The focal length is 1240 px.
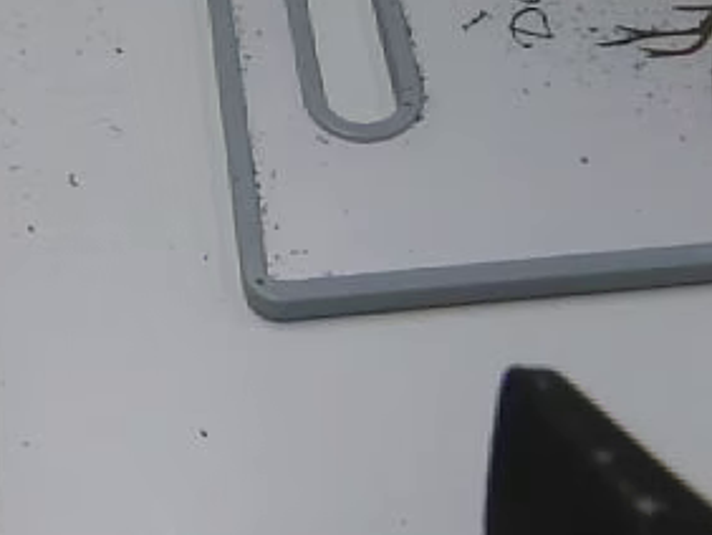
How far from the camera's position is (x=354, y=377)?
1.194 feet

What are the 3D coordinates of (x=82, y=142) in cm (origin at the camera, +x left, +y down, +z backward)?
(8.9, -4.0, -39.8)

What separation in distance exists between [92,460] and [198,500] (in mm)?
32

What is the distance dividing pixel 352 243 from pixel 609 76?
0.11 meters

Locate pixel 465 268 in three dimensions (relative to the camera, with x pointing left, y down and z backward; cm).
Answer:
(-3.2, 0.0, -37.6)

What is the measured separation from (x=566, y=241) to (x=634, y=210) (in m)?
0.03

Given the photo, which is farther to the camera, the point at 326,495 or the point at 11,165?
the point at 11,165

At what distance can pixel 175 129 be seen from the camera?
0.40m

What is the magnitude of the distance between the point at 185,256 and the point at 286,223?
33 mm

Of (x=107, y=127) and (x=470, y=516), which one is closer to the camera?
(x=470, y=516)

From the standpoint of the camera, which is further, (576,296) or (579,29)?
(579,29)

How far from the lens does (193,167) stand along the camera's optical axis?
1.300 ft

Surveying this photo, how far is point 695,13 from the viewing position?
1.431 feet

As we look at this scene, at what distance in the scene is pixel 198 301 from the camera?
1.220 ft

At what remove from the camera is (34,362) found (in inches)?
14.07

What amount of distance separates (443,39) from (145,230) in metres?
0.12

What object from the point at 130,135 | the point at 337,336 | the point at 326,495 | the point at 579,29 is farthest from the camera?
the point at 579,29

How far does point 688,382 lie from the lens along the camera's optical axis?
1.221 ft

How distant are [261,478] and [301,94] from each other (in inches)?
5.12

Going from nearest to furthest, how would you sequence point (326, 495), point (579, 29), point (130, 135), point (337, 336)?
1. point (326, 495)
2. point (337, 336)
3. point (130, 135)
4. point (579, 29)

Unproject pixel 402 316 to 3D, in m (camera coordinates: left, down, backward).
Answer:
(-0.014, 0.014, -0.376)

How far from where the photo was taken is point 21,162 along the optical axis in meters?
0.39

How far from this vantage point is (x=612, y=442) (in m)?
0.11
